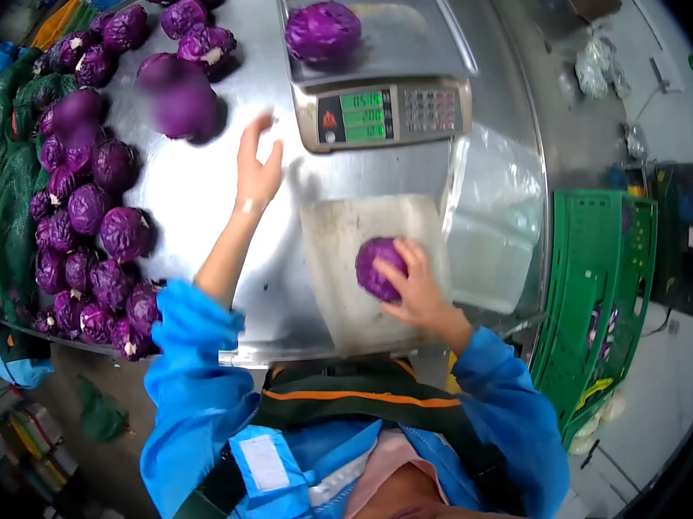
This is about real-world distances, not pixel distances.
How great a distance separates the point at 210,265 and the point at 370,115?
14.18 inches

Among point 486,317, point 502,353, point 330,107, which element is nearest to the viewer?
point 502,353

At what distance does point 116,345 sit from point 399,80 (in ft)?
2.552

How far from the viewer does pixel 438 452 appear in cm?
18.5

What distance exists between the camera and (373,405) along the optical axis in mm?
248

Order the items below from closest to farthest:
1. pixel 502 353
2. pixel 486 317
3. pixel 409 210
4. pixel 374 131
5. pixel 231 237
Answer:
pixel 231 237 → pixel 502 353 → pixel 374 131 → pixel 409 210 → pixel 486 317

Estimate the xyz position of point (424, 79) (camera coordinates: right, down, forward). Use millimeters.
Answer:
(142, -319, 380)

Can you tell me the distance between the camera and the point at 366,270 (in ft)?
1.433

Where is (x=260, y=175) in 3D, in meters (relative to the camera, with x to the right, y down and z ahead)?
(-0.101, -0.099, 0.291)

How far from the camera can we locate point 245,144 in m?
0.290

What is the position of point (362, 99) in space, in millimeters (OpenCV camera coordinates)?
(30, -276, 399)

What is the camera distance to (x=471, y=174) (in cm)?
49.3

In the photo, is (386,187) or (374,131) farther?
(386,187)

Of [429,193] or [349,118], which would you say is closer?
[349,118]

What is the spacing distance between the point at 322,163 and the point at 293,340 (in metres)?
0.364

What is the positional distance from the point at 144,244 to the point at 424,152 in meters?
0.616

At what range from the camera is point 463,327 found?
382 mm

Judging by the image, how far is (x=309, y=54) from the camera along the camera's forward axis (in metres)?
0.291

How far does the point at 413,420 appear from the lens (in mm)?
230

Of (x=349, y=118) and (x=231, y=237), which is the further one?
(x=349, y=118)

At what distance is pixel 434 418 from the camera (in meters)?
0.233

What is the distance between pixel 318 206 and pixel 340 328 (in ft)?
0.801

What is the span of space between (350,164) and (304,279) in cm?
24.2
